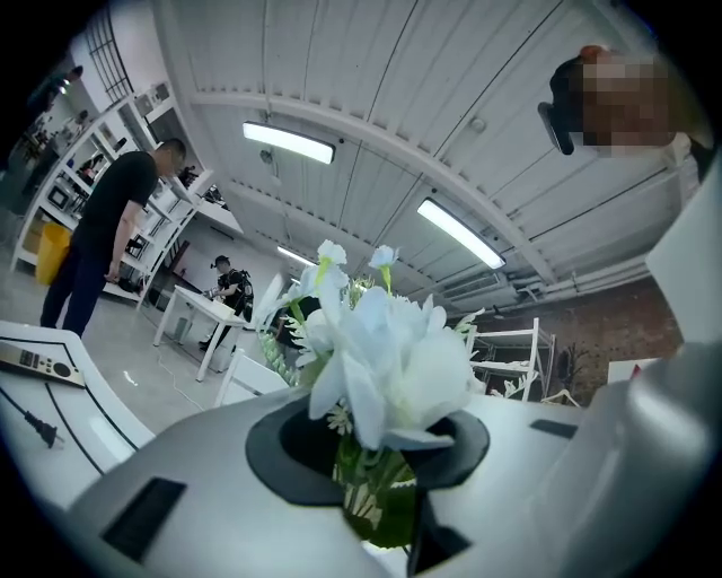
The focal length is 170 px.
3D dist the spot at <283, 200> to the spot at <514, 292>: 13.8 feet
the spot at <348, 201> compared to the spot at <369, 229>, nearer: the spot at <348, 201>
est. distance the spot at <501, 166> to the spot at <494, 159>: 0.3 feet
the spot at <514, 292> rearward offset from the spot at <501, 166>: 3.1 feet
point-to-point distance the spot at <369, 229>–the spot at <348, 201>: 2.0 feet
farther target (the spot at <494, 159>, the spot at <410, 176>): the spot at <410, 176>
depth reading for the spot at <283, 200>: 9.2 feet
